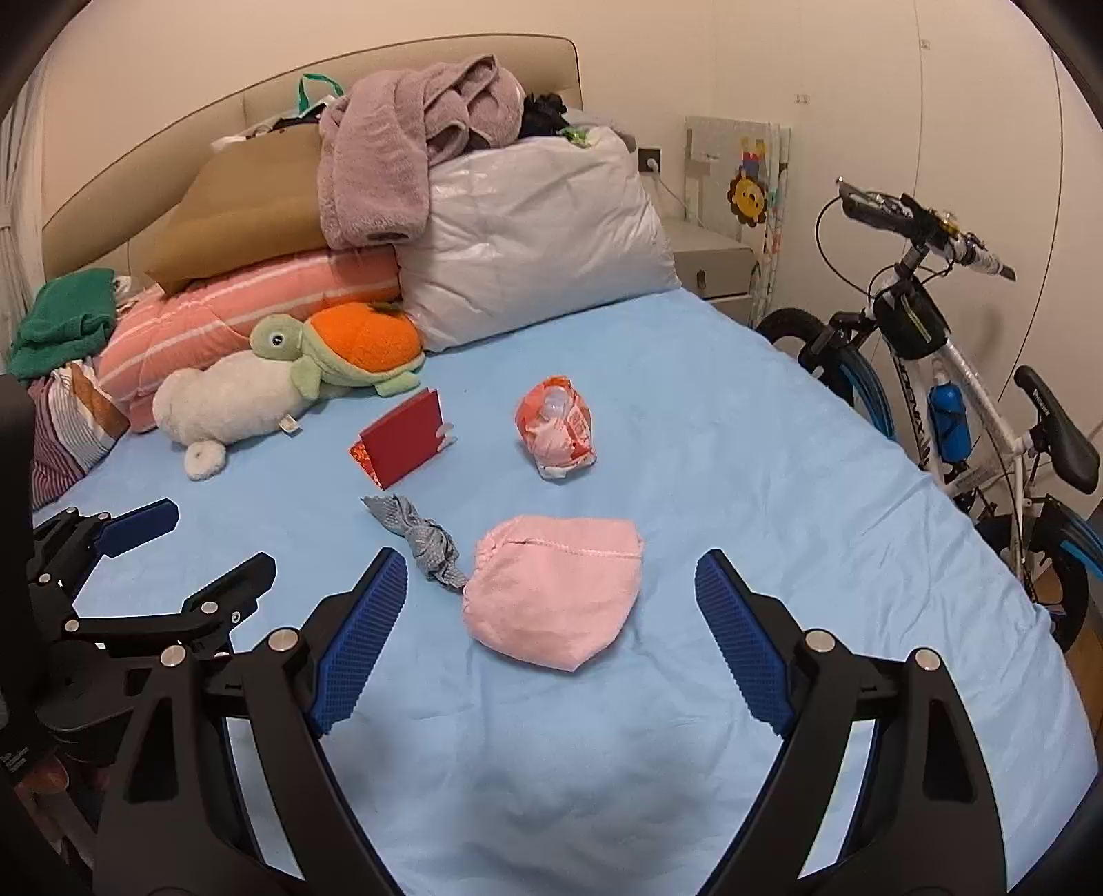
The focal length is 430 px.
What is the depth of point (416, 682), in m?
0.266
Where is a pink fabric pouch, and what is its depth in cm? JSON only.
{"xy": [558, 592], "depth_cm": 26.4}
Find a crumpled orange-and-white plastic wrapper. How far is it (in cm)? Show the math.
Pixel: (557, 430)
Opposite edges: (535, 386), (577, 470)
Span in the image = √((577 - 535)² + (470 - 386)²) = 94 px
Real span ≈ 9.3 cm
Depth = focal length × real span / span in the image = 430 × 9.3 / 94 = 42.5 cm
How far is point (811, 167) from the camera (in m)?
0.854
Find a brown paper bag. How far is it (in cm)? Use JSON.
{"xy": [241, 214], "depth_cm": 44.6}
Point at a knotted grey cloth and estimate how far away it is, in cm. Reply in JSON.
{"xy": [424, 542], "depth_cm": 33.4}
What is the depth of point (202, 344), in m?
0.478
